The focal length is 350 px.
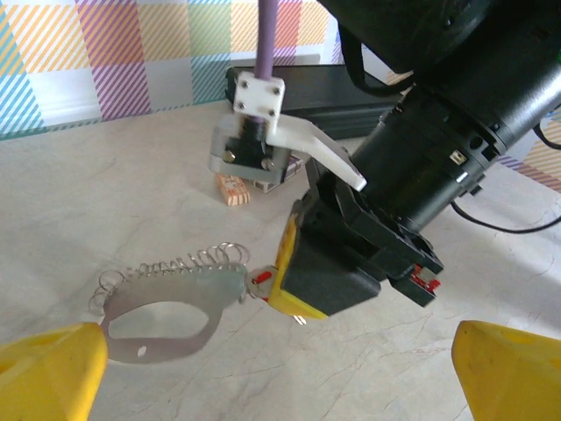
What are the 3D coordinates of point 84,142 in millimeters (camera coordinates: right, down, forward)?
(-290, -105, 520)

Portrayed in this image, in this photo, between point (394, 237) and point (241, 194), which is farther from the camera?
point (241, 194)

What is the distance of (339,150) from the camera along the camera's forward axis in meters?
0.181

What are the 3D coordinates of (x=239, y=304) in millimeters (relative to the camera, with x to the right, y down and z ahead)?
(-34, 89, 331)

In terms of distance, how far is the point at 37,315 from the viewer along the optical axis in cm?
29.8

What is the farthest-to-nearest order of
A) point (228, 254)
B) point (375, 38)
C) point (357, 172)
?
point (228, 254)
point (357, 172)
point (375, 38)

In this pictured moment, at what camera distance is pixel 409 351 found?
1.022 ft

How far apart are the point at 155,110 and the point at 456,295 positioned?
0.583 meters

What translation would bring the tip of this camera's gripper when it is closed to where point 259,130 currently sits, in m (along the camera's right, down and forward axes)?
(-0.008, -0.072, 0.065)

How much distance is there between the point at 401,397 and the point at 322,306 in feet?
0.474

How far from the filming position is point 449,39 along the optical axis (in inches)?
5.35

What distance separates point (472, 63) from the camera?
0.496ft

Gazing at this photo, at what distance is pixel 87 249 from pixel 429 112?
348 mm

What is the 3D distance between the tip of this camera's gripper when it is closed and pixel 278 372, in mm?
215

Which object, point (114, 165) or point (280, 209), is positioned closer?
point (280, 209)

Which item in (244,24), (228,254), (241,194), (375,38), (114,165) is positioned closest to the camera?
(375,38)

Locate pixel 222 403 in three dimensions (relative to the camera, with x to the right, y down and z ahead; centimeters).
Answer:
(-4.1, 14.7, 26.1)

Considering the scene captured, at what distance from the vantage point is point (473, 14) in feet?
0.430

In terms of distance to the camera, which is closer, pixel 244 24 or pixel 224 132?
pixel 224 132

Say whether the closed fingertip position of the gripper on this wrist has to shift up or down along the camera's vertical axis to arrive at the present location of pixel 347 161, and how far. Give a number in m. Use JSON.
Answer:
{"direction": "up", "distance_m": 0.060}

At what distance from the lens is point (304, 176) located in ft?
1.671

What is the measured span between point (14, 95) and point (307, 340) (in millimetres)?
542

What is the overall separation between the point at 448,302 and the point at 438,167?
0.831ft

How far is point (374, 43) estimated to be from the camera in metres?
0.147

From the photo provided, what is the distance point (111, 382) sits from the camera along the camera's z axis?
0.263 m

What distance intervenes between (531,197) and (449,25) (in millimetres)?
529

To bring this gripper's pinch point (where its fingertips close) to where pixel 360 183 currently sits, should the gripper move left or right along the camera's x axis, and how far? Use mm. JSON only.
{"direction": "right", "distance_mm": 42}
